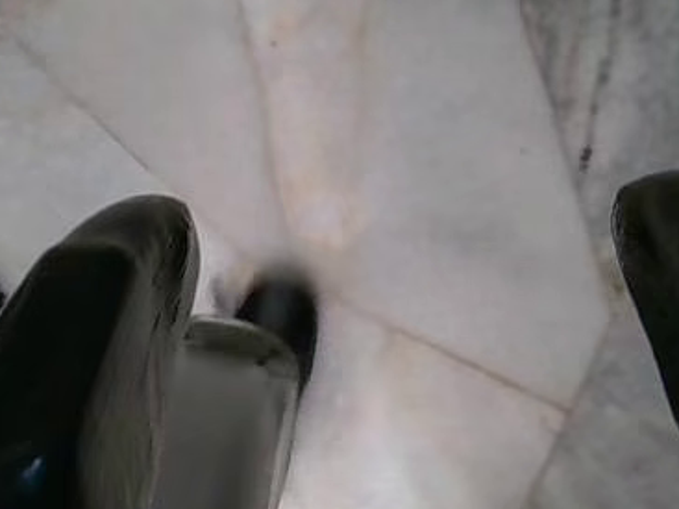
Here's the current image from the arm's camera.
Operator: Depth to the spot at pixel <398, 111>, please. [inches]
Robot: About 24.9 inches.
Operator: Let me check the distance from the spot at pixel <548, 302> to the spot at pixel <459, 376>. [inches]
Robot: About 3.8 inches.
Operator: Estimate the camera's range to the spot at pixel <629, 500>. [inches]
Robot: About 26.0 inches.
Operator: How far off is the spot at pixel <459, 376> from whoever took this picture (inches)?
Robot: About 25.8 inches.
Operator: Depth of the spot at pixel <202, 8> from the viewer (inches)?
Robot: About 24.8 inches.
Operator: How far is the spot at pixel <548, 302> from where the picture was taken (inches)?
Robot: About 25.4 inches.
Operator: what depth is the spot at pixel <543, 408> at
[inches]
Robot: About 25.8 inches.
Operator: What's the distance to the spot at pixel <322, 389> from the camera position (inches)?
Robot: About 26.0 inches.
